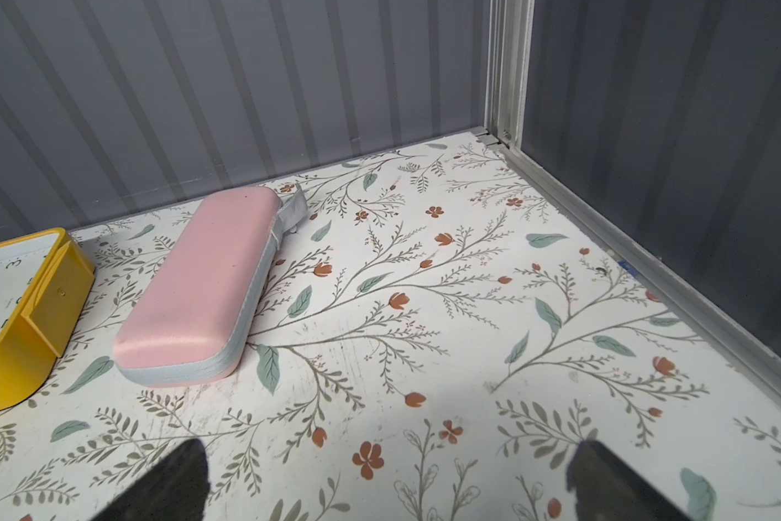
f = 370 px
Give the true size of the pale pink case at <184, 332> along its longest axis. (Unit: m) 0.168 m
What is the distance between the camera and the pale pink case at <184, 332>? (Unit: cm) 22.4 cm
